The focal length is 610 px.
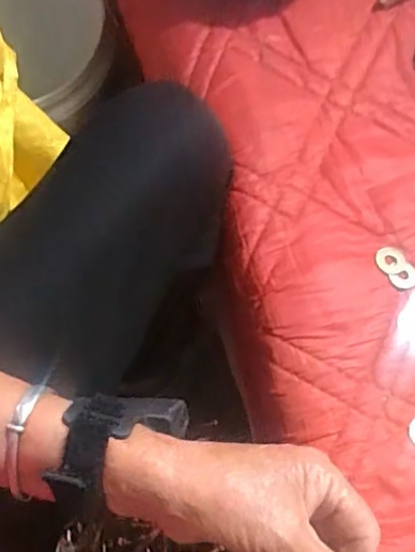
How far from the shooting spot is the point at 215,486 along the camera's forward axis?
0.273 m

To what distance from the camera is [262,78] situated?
0.503 m

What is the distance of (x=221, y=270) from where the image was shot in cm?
46.2

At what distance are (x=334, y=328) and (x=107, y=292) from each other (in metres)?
0.168

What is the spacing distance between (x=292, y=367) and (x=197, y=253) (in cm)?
11.5

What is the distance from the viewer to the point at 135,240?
45.4 centimetres

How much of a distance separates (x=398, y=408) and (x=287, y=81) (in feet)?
0.867

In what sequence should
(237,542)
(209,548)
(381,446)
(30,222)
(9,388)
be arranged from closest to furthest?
(237,542) → (9,388) → (381,446) → (30,222) → (209,548)

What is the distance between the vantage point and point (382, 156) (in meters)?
0.488

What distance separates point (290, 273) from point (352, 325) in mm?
55

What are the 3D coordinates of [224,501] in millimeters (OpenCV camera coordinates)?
(8, 105, 269)

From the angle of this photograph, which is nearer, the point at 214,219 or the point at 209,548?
the point at 214,219

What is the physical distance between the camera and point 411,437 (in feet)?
1.279

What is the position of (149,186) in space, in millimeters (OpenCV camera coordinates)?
(-42, -60, 445)

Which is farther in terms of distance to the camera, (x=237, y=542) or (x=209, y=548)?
(x=209, y=548)

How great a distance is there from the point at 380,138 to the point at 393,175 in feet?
0.113

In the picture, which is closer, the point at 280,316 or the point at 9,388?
the point at 9,388

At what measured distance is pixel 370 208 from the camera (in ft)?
1.517

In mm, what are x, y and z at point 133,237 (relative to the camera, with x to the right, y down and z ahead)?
(-55, -25, 453)

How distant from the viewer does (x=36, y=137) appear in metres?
0.578

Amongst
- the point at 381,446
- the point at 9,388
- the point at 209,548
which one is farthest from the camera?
the point at 209,548

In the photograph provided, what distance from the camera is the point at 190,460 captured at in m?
0.285

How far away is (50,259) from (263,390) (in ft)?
0.585
